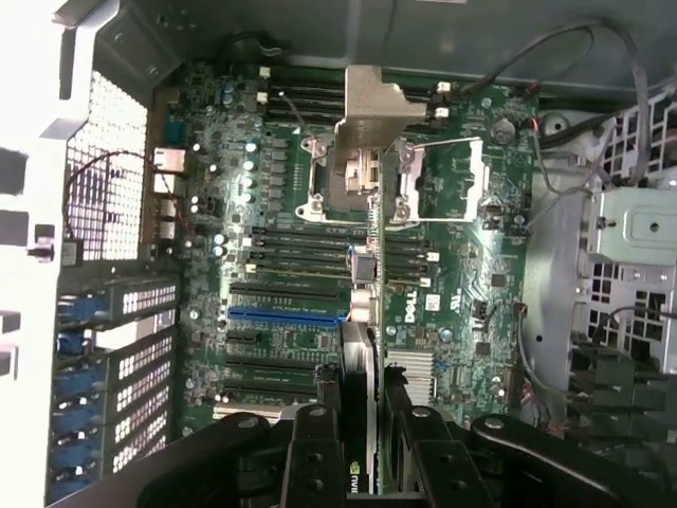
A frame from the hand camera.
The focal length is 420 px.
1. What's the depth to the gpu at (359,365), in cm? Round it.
14 cm
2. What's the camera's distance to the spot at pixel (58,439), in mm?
226 mm
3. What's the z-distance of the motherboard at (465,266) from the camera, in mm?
345 mm
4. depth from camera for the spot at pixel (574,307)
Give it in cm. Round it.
36 cm
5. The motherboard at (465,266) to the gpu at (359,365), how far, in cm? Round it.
23 cm
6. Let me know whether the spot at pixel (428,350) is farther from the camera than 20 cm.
yep
